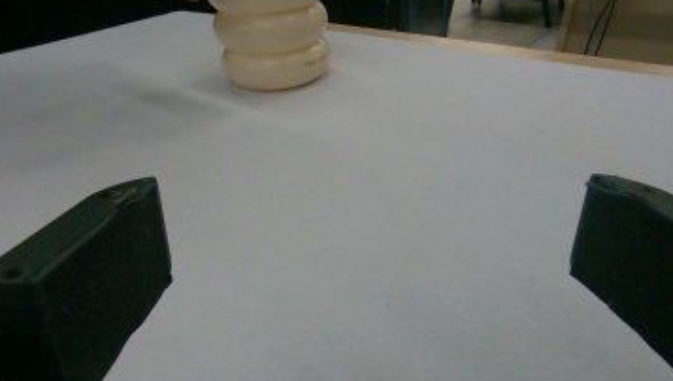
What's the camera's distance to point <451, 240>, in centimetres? Approximately 19.9 cm
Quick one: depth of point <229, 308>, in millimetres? Approximately 174 mm
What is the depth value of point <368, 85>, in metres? Approximately 0.371 m
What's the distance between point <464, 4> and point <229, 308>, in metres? Approximately 4.145 m
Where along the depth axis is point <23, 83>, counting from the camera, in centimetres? Approximately 44.0 cm
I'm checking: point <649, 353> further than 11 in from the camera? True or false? False
